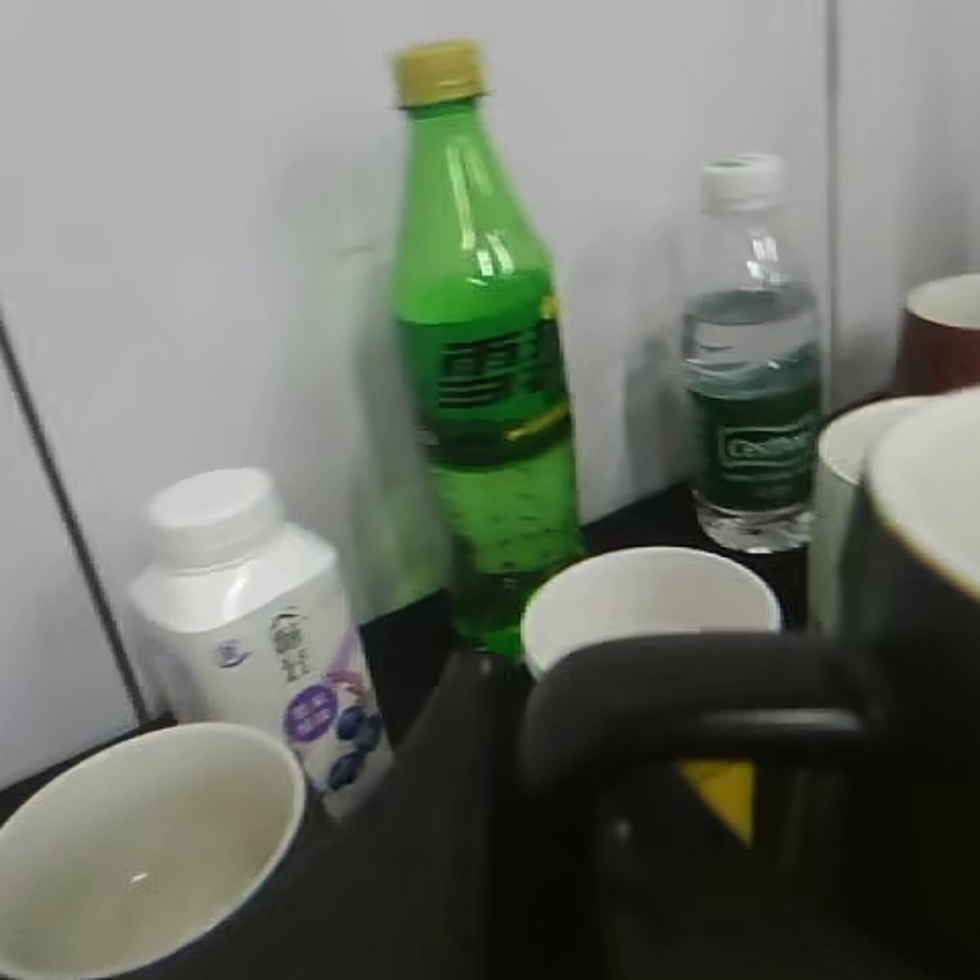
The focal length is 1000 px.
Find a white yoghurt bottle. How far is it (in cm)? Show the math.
Location: (243, 601)
Edge pixels: (163, 683), (349, 617)
Span in pixels = sqrt((349 - 163)^2 + (683 - 617)^2) = 197 px
Real span ≈ 6.0 cm
Distance from the camera = focal length * real span / span in pixels = 1000 * 6.0 / 197 = 30.5 cm
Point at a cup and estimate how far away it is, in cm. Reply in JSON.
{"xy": [978, 327], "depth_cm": 40.7}
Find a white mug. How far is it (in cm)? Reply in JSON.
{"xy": [846, 439], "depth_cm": 33.5}
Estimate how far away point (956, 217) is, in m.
0.543
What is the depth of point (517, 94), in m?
0.392
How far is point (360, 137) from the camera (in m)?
0.368
